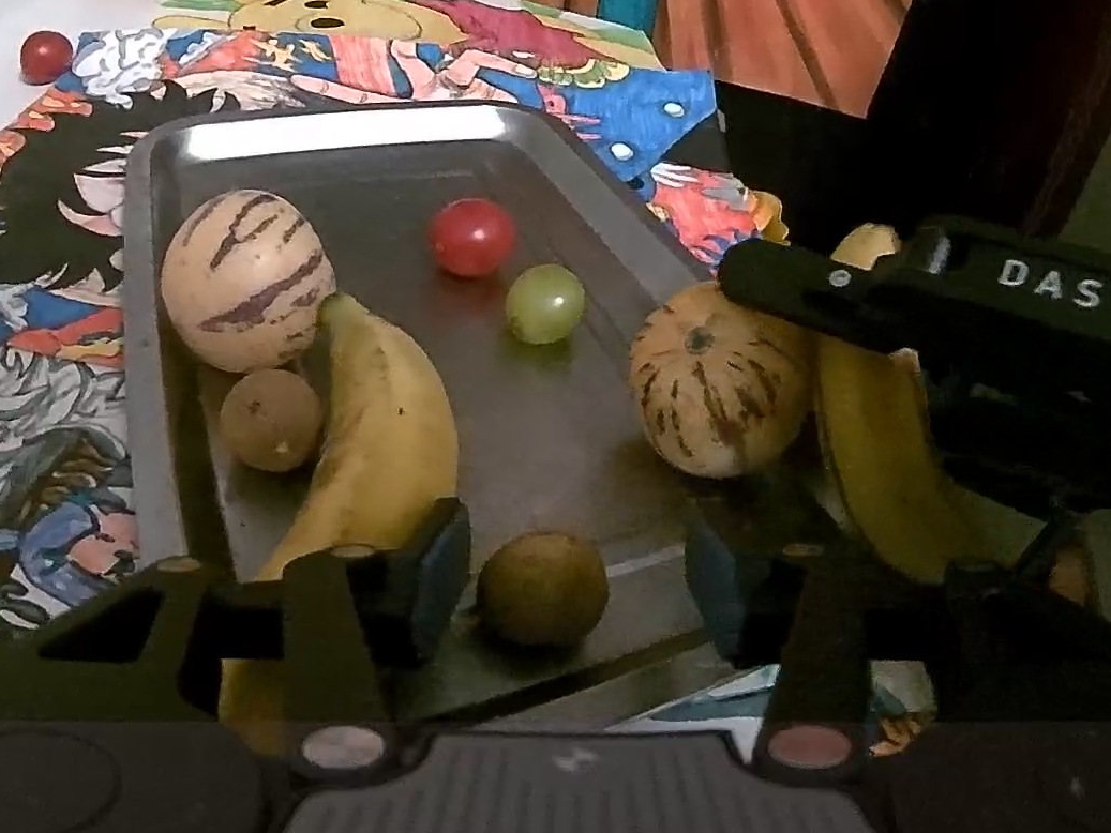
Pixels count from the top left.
Q: Suppose the red cherry tomato at (473,236) leans over sideways onto the brown round fruit at (268,419). Which side of the red cherry tomato at (473,236) should be propped, right or left, camera's view?
A: Left
Q: Suppose a radar at the camera lens pinged once. Would the echo off the small brown fruit at (542,589) arrive before the echo off the loose red tomato at (46,52)?
A: Yes
Q: If the brown round fruit at (268,419) were spun around to face directly toward the red cherry tomato at (473,236), which side of the picture would it be facing, left or right?
A: Right
